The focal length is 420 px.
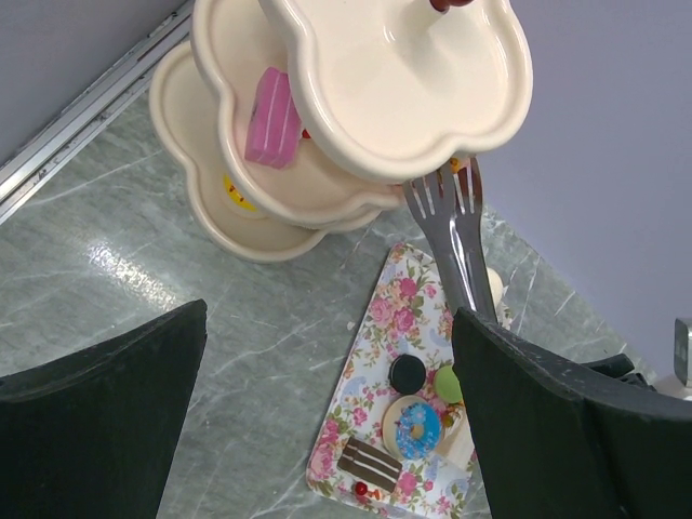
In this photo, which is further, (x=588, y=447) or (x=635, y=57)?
(x=635, y=57)

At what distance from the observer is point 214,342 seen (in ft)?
1.39

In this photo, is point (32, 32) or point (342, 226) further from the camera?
point (342, 226)

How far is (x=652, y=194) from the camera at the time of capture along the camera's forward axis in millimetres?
478

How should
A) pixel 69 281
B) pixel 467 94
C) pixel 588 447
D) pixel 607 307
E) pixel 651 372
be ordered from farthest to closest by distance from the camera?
pixel 651 372, pixel 607 307, pixel 69 281, pixel 467 94, pixel 588 447

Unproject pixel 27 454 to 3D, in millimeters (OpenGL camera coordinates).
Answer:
(-51, -31, -67)

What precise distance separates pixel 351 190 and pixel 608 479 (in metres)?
0.31

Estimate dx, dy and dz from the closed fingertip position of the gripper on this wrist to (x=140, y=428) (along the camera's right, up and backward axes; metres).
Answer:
(-0.044, -0.023, 0.047)

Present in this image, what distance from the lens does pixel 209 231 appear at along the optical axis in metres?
0.42

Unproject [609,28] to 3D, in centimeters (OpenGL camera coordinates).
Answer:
(23.5, 20.8, -37.2)

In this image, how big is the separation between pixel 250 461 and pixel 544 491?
39.9 centimetres

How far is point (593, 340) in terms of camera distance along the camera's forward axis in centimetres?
67.7

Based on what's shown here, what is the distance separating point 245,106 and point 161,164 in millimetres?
148

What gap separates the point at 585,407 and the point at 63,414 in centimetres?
8.9

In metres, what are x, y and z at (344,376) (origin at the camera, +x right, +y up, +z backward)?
(0.000, -0.128, -0.475)

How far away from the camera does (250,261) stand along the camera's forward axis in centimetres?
44.6

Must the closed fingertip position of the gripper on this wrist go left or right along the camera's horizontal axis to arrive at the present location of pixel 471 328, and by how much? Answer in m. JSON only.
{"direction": "right", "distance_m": 0.044}

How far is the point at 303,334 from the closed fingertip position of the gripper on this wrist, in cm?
32.3

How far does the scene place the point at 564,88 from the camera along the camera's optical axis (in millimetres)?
433

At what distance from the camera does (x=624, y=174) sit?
477 mm

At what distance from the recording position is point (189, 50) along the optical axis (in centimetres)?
43.0

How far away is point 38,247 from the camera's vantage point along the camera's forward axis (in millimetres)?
368

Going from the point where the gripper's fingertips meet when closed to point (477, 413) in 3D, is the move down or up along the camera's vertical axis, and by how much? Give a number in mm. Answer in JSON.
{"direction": "down", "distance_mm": 25}

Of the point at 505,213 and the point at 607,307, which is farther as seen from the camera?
the point at 607,307

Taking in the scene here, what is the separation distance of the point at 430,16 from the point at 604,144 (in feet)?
1.03

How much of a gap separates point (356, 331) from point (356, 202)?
189 millimetres

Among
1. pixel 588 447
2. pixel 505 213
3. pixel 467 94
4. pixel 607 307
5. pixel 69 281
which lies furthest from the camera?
pixel 607 307
